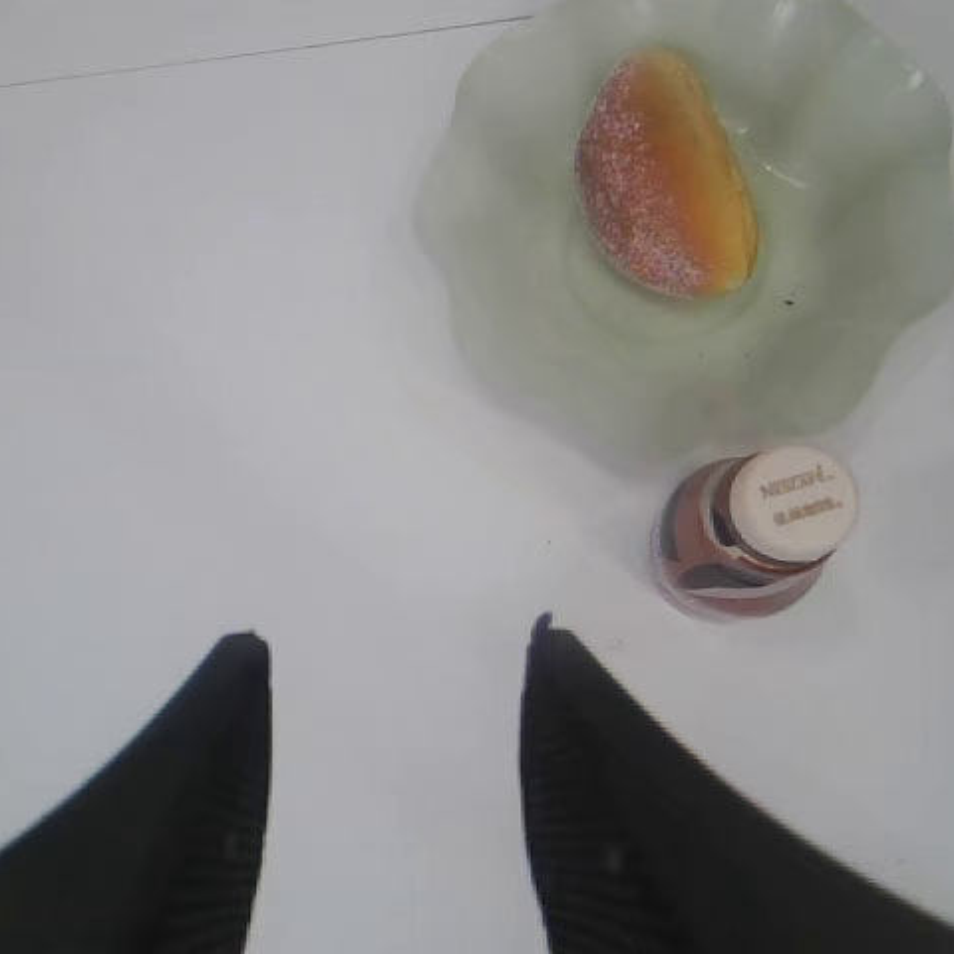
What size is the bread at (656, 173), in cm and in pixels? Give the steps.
True span ≈ 10.8 cm
Opposite edges: (617, 69), (703, 298)
Span in pixels = √((703 − 617)² + (298 − 69)²) = 245 px
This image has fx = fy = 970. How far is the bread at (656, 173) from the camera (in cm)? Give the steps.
Distance = focal length × true span / span in pixels = 970 × 10.8 / 245 = 42.8 cm
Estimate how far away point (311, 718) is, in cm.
44.7
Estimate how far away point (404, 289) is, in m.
0.48
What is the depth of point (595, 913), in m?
0.09
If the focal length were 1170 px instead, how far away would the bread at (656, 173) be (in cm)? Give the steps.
Distance = focal length × true span / span in pixels = 1170 × 10.8 / 245 = 51.6 cm
